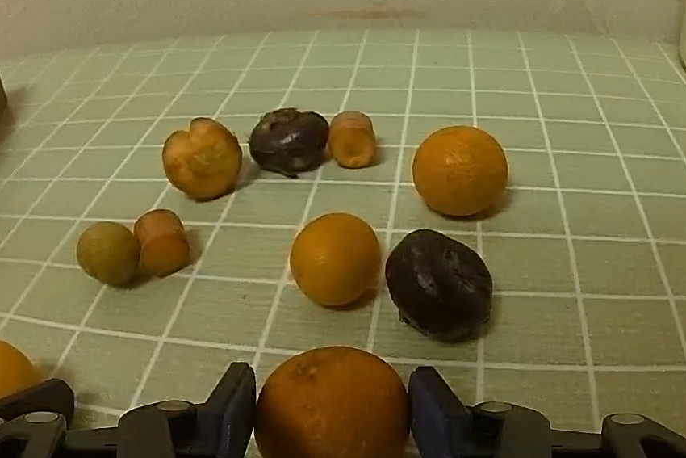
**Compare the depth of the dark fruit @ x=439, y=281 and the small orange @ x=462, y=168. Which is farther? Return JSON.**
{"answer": "small orange"}

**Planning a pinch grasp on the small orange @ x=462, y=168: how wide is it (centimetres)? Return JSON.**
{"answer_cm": 3.9}

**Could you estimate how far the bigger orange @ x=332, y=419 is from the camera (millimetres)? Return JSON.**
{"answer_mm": 121}

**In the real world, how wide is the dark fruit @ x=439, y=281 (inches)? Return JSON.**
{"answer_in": 1.5}

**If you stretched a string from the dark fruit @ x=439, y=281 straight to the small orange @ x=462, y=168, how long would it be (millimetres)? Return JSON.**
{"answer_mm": 63}

